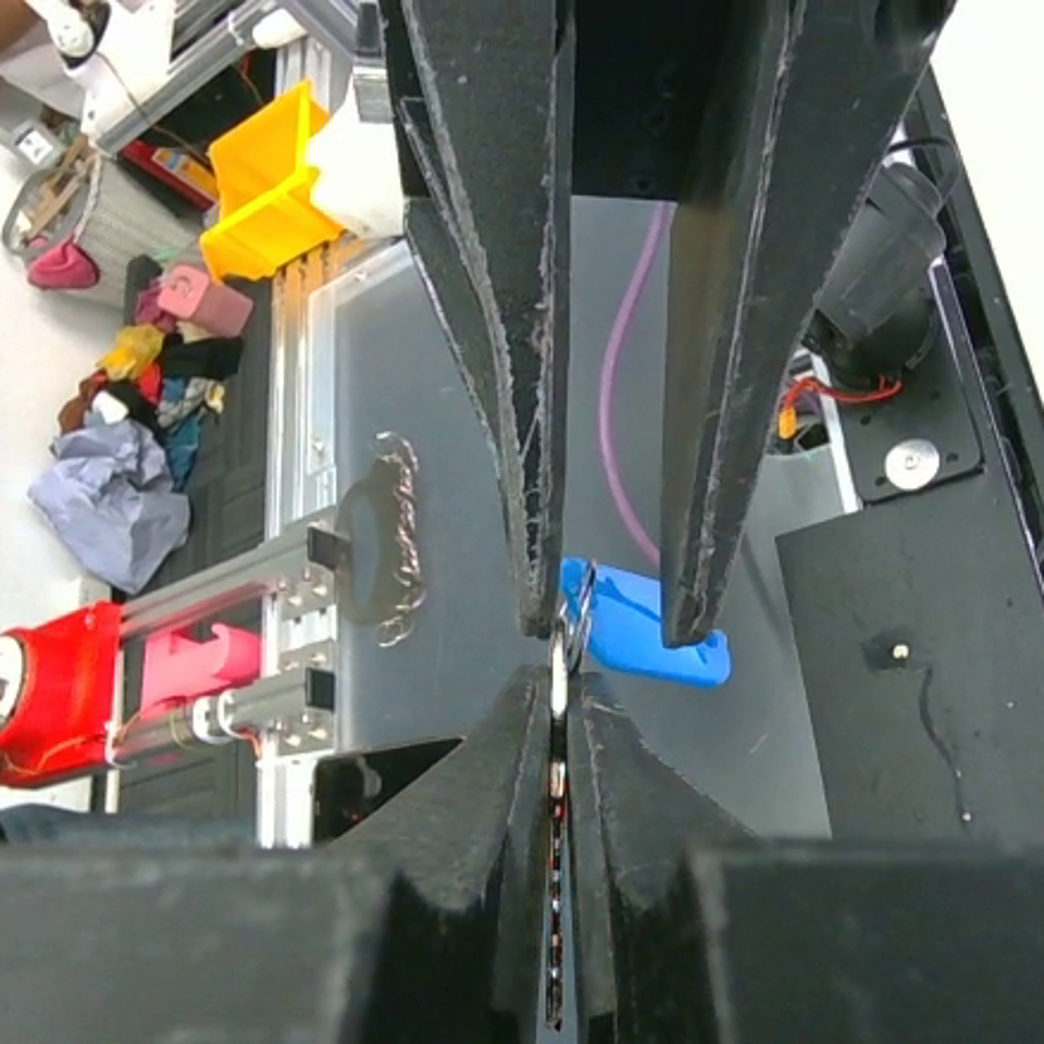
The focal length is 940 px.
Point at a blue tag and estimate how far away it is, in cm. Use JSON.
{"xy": [625, 644], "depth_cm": 15.7}
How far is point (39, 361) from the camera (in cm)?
236.5
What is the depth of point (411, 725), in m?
0.68
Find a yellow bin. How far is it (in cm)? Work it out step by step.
Pixel: (272, 225)
Edges: (255, 112), (275, 270)
Span in pixels = √((275 - 255)² + (270 - 112)²) = 159 px
Physical span ≈ 14.6 cm
Distance from the camera = focal length · physical span / span in pixels = 940 · 14.6 / 159 = 86.3 cm
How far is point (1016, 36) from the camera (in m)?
0.57
